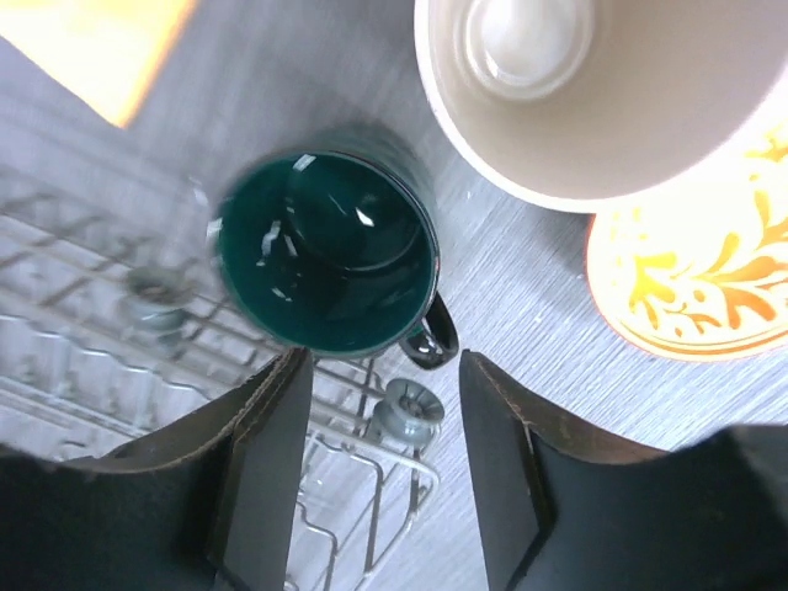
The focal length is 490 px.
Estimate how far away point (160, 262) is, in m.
0.288
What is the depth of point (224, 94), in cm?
24.1
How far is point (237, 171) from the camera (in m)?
0.259
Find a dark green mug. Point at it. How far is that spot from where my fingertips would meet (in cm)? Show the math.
Where the fingertips would meet: at (384, 357), depth ≈ 14.9 cm
Dark green mug: at (324, 237), depth ≈ 26.5 cm
Ahead = object depth - fingertip depth = 26.5 - 14.9 = 11.6 cm
Right of the fingertips ≈ -3.5 cm
Down from the fingertips ≈ -5.2 cm
Total distance = √(ahead² + right² + down²) = √(11.6² + (-3.5)² + (-5.2)²) = 13.2 cm
